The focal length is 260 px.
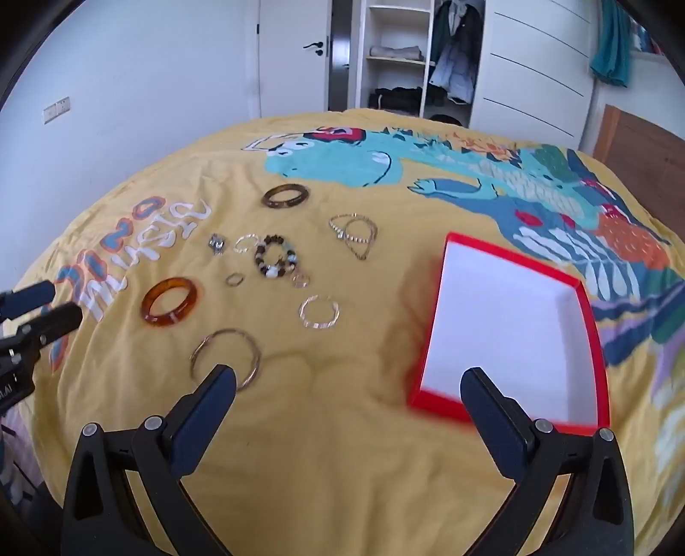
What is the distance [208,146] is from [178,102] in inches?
44.90

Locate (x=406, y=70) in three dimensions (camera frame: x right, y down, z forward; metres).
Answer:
(0.364, -1.408, 1.210)

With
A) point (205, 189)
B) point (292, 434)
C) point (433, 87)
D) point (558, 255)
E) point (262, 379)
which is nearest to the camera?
point (292, 434)

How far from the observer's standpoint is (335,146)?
0.617 metres

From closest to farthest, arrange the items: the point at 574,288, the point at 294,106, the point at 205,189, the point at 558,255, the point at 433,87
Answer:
the point at 574,288, the point at 558,255, the point at 205,189, the point at 433,87, the point at 294,106

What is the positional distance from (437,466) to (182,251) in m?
0.387

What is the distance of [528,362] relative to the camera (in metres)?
0.219

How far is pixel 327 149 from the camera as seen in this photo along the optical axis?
1.969 ft

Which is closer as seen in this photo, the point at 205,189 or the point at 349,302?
the point at 349,302

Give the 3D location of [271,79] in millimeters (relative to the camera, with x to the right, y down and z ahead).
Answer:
(-638, -1748, 1585)

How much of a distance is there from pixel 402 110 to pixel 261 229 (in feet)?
4.868

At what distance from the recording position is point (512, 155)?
0.730 metres

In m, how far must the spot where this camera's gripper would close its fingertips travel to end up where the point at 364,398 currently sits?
0.084

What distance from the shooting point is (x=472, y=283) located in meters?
0.291

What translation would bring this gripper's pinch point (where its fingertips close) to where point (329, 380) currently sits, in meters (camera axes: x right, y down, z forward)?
(-0.017, 0.036, 0.079)

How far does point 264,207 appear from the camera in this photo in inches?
15.53

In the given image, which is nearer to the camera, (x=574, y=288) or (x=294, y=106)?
(x=574, y=288)

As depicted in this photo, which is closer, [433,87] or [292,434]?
[292,434]

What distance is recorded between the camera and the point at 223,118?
163.9 cm

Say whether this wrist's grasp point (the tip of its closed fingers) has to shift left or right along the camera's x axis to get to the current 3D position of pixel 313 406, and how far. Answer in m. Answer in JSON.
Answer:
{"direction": "left", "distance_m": 0.029}

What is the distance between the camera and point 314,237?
1.128ft

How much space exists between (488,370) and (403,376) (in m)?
0.086

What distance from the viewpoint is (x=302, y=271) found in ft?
0.982

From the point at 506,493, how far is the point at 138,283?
1.462 ft

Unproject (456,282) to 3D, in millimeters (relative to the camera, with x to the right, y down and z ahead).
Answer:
(126, -10, 292)

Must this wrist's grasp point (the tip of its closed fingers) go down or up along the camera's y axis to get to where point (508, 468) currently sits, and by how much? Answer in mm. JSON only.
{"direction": "down", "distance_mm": 18}

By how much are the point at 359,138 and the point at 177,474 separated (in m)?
0.810
